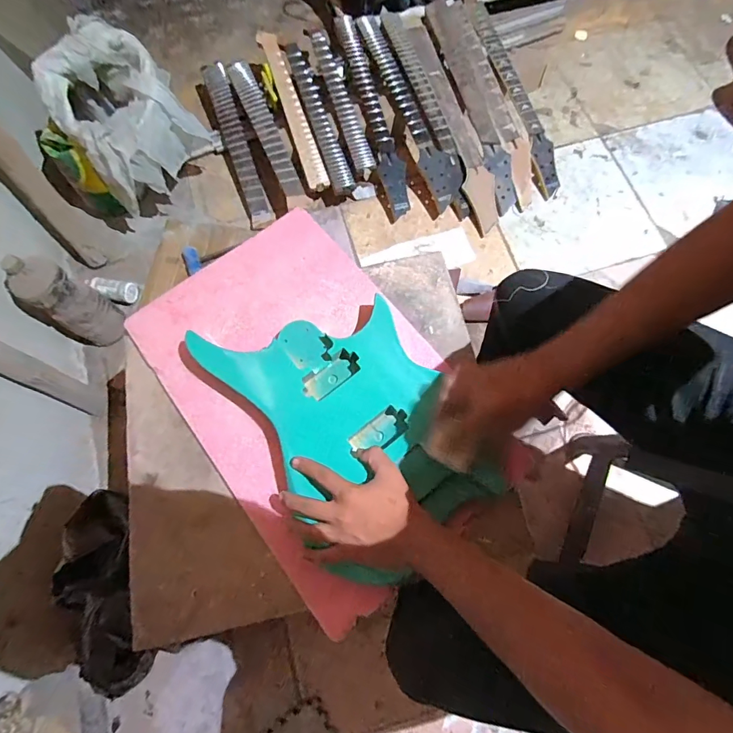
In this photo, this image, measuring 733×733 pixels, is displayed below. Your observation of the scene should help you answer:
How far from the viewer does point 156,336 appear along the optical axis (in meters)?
0.616

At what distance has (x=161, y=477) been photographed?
56.8cm

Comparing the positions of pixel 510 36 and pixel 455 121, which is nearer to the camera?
pixel 455 121

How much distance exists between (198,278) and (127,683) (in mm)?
585

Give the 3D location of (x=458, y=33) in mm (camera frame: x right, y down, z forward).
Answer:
(265, -963, 1202)

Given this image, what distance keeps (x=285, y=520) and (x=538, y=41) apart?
158.6cm

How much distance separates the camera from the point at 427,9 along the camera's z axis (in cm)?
120.4

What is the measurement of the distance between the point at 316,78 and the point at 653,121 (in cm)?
98.4

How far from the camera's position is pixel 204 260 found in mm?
1081

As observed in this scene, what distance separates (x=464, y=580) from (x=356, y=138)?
44.63 inches

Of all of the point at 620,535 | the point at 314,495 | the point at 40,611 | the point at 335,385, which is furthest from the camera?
the point at 620,535

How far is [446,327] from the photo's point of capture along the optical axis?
611 mm

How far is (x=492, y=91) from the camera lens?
1161 mm

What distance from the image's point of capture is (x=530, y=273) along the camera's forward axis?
1.857 ft

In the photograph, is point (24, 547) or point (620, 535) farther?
point (620, 535)

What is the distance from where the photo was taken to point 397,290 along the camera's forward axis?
2.048 feet

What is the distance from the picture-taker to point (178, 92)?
4.419ft

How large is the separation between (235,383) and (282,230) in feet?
0.867

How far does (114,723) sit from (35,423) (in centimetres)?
59.7

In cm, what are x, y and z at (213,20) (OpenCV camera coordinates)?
(-50.6, -114.1, 137.3)

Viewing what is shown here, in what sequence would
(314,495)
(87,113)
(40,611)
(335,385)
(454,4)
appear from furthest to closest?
(454,4)
(87,113)
(40,611)
(335,385)
(314,495)

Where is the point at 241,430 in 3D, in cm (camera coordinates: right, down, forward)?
(-17.0, 8.7, 57.0)

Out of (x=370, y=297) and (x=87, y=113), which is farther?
(x=87, y=113)
